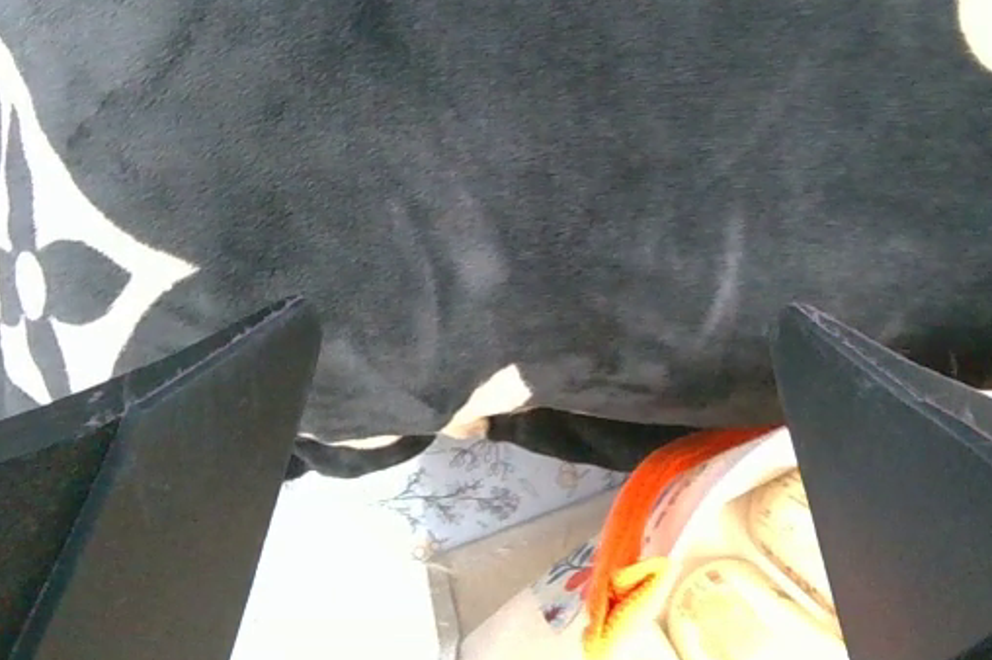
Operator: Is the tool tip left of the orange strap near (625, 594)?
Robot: Yes.
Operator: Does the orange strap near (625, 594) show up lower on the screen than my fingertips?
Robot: Yes.
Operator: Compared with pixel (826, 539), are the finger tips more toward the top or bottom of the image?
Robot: Top.
